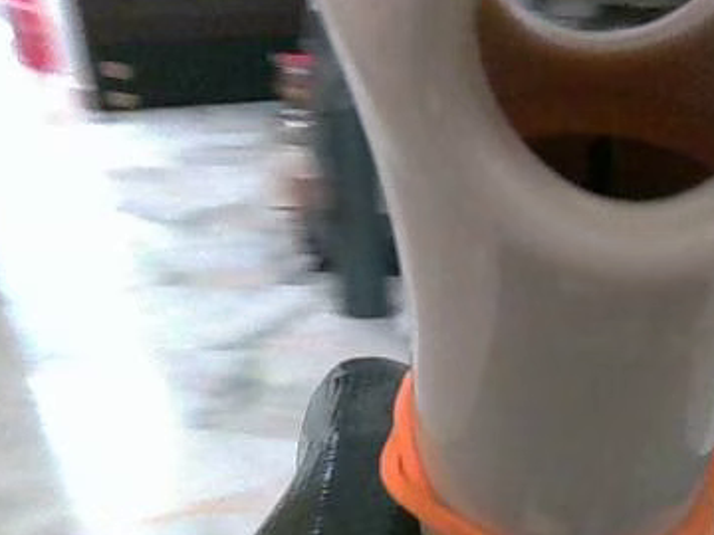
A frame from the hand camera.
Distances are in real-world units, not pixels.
| the spot at (651, 351) / the spot at (488, 213) distance | 1.5 cm. |
| range to the spot at (667, 337) | 5.4 cm. |
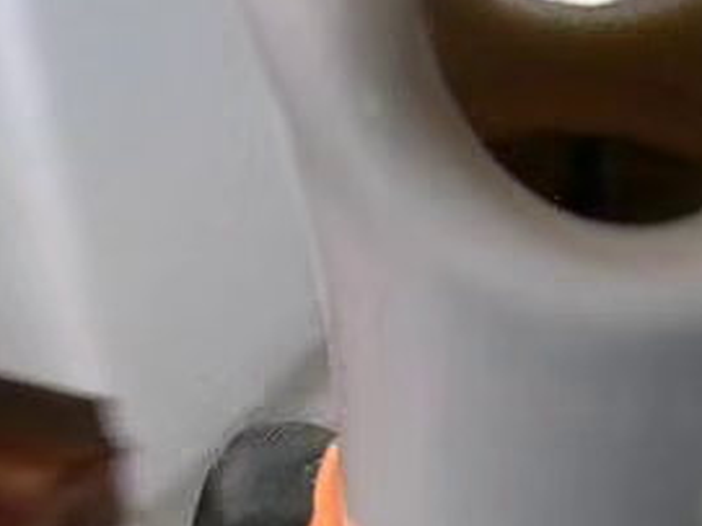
| the spot at (514, 353) / the spot at (467, 55) distance | 2.2 cm. |
| range to the spot at (457, 37) | 6.5 cm. |
